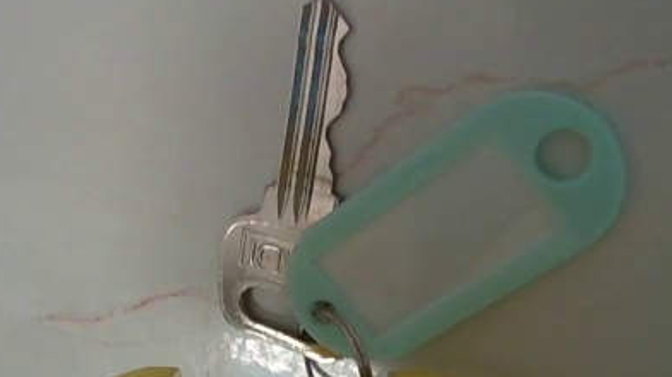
For the teal tag located at column 515, row 189, the width is 0.9 inches.
The estimate for the length of the teal tag located at column 515, row 189 is 2.0 inches.
The range from the camera to the teal tag located at column 515, row 189 is 3.4 inches.
